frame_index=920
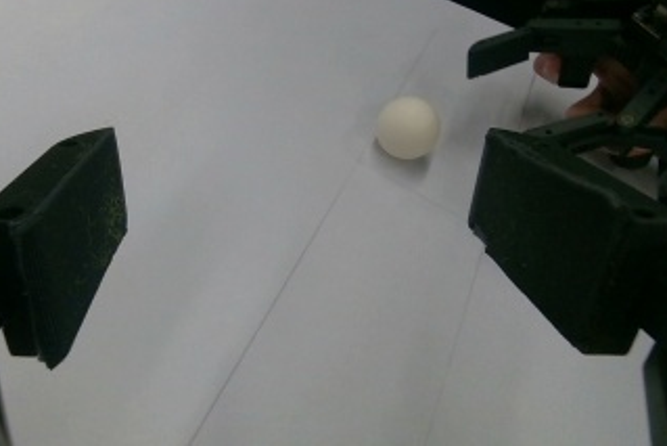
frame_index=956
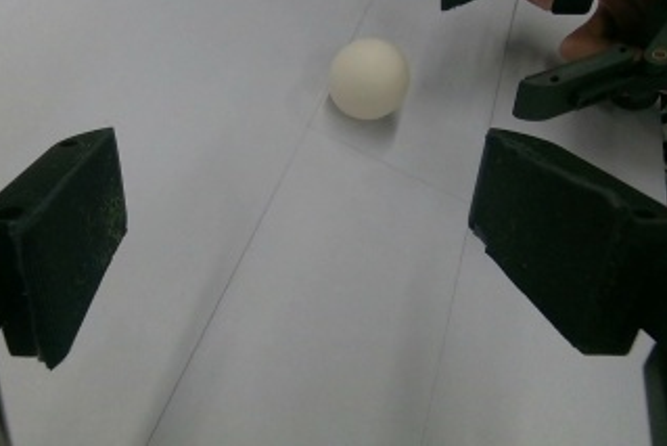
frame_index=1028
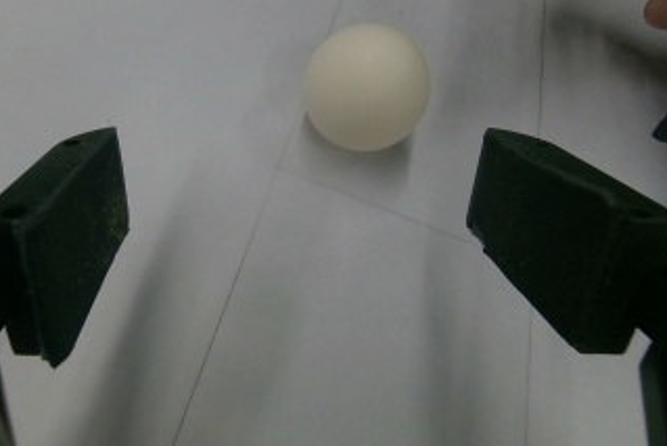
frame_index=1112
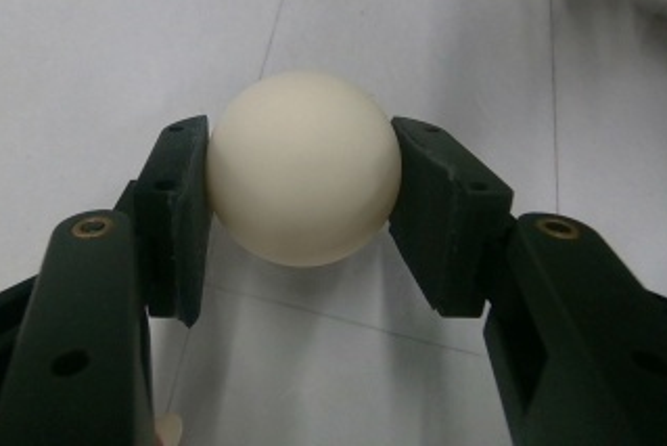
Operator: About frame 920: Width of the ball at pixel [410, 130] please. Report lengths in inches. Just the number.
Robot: 1.5
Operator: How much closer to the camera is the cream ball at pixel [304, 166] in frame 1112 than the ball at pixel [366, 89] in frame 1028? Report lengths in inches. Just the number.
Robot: 2.4
